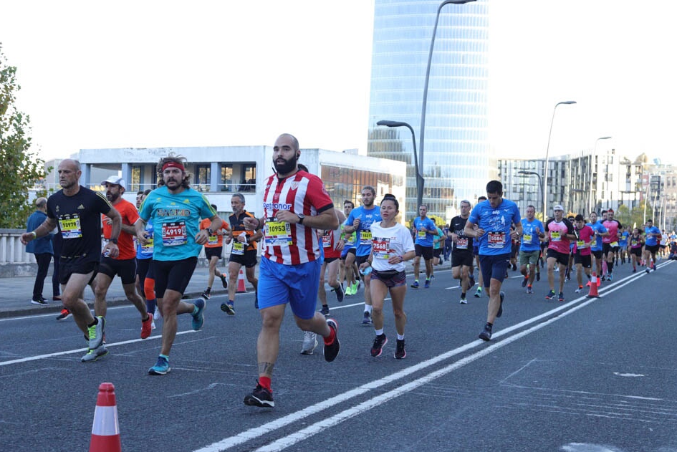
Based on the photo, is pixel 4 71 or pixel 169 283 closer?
pixel 169 283

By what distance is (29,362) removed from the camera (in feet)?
26.2

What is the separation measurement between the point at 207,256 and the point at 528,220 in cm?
734

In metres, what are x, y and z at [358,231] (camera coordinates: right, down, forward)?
(0.34, 0.10, 14.48)

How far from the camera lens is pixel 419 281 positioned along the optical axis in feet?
82.7

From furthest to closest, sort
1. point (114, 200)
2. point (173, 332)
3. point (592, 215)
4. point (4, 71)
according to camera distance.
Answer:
point (4, 71)
point (592, 215)
point (114, 200)
point (173, 332)

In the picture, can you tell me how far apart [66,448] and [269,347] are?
1.67 m

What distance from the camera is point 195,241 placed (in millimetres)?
7750

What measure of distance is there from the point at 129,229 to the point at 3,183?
21.5 meters

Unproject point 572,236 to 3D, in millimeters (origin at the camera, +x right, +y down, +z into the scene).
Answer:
(4904, 225, 17919)

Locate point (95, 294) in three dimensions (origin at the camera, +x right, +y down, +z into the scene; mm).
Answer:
(-2633, 746, 9281)

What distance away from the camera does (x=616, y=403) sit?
21.7 ft

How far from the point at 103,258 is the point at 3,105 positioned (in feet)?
74.0

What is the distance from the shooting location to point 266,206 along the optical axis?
643 centimetres

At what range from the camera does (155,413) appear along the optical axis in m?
5.79

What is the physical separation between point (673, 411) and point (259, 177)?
2725 inches

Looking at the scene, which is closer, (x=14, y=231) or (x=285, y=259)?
(x=285, y=259)

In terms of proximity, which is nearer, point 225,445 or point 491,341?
point 225,445

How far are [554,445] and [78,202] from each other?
5137 millimetres

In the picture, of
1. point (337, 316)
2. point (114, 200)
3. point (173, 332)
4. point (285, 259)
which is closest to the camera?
point (285, 259)

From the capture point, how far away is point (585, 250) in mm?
21090

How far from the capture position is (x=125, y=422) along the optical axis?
5487 millimetres

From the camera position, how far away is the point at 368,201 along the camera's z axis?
12.4 metres
